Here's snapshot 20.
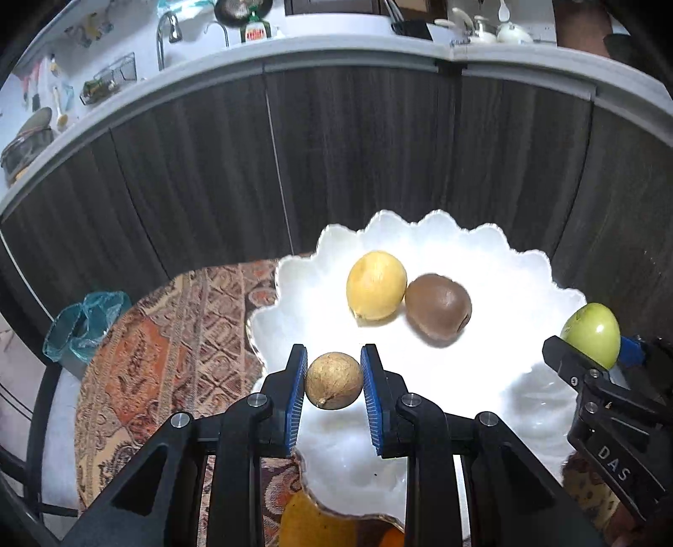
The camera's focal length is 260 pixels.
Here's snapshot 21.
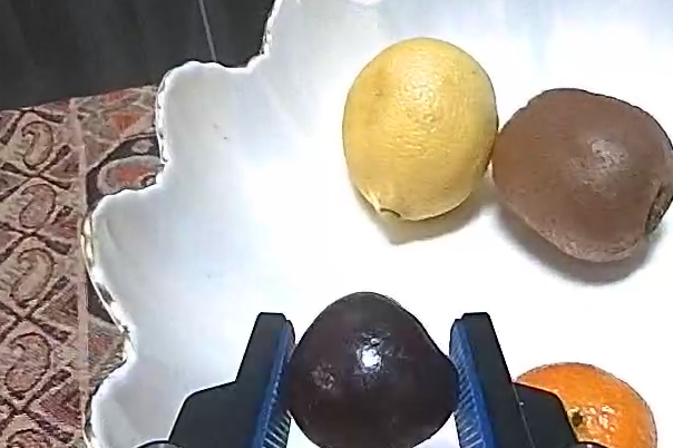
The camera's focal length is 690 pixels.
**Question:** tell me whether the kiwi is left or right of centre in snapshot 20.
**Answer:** right

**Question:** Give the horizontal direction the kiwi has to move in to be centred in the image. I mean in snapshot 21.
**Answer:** left

